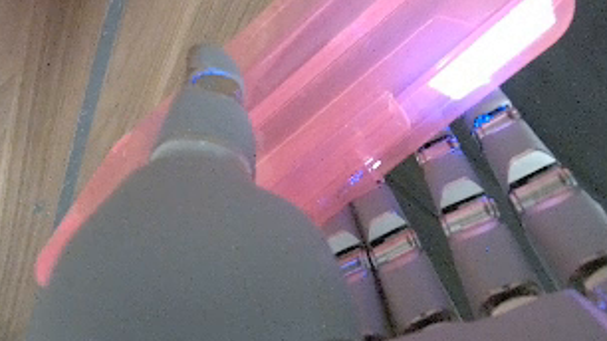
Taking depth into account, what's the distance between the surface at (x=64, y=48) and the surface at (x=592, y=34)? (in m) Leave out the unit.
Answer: 0.611
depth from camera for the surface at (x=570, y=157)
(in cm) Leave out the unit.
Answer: 62.4
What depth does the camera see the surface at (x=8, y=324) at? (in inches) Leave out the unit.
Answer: 24.2
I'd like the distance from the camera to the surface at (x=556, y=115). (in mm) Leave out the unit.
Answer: 617
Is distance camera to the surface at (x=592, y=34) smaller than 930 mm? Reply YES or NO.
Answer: YES
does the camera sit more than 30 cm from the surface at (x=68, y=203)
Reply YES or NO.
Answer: YES
